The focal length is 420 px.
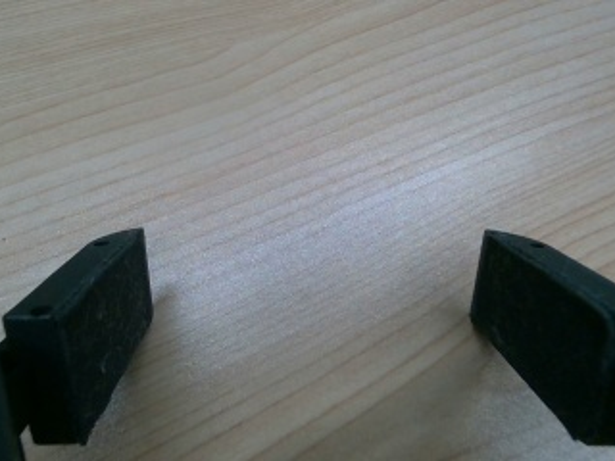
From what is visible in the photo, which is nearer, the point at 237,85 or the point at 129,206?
the point at 129,206

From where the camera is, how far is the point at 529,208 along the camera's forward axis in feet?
0.410

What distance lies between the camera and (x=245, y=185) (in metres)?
0.121

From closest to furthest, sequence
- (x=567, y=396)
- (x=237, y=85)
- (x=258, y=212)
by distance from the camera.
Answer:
(x=567, y=396) → (x=258, y=212) → (x=237, y=85)

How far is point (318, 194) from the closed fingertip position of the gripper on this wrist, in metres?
0.020

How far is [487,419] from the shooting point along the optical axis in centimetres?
9.7

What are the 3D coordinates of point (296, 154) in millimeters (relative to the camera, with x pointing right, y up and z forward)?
(-3, 23, 128)

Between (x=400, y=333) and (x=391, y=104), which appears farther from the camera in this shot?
(x=391, y=104)

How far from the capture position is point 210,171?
122 millimetres

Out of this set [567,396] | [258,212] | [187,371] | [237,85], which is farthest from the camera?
[237,85]

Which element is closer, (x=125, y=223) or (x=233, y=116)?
(x=125, y=223)

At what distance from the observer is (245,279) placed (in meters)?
0.107

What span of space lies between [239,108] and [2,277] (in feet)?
0.275

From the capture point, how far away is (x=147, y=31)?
149 mm

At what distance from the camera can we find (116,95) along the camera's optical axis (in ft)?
0.438

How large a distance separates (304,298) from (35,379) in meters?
0.062

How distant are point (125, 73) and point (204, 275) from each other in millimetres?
81

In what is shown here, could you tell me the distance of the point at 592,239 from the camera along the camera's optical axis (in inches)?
4.80

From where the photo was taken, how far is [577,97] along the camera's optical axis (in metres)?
0.148

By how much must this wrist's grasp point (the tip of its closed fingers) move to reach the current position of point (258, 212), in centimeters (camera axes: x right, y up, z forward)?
(-1.3, 1.3, 0.3)

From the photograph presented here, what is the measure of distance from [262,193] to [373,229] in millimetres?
33

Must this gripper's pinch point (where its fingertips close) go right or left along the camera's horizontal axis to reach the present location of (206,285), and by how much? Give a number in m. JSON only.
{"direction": "left", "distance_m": 0.026}

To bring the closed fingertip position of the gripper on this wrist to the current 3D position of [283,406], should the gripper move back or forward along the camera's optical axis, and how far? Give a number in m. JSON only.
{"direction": "back", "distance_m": 0.020}

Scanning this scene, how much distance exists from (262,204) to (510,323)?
0.067 meters

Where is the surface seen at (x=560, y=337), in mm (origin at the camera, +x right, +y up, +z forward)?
(41, -17, 71)

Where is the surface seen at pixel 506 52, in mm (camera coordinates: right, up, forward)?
(71, 64, 156)

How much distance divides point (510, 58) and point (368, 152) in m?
0.070
